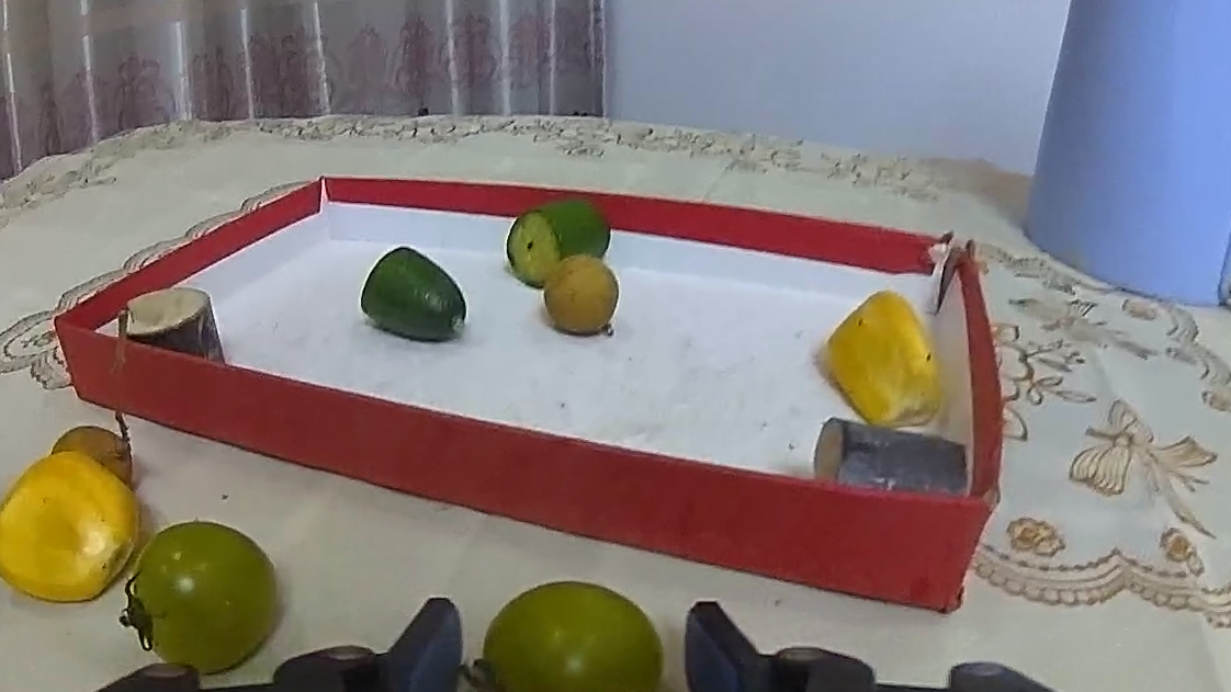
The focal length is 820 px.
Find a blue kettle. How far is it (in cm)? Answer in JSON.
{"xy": [1149, 190], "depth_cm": 36.0}
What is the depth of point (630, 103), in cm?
137.7
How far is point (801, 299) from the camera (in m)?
0.338
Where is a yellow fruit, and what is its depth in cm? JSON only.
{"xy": [881, 363], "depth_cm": 25.4}
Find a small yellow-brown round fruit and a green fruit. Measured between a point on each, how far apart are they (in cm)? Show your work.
Small yellow-brown round fruit: at (583, 294), depth ≈ 30.0 cm
Green fruit: at (411, 298), depth ≈ 29.6 cm
Difference across the image ≈ 6.3 cm
Depth difference = 30.0 - 29.6 = 0.4 cm
Straight-line distance = √(difference across the image² + depth difference²) = √(6.3² + 0.4²) = 6.3 cm
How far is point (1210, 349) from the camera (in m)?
0.318
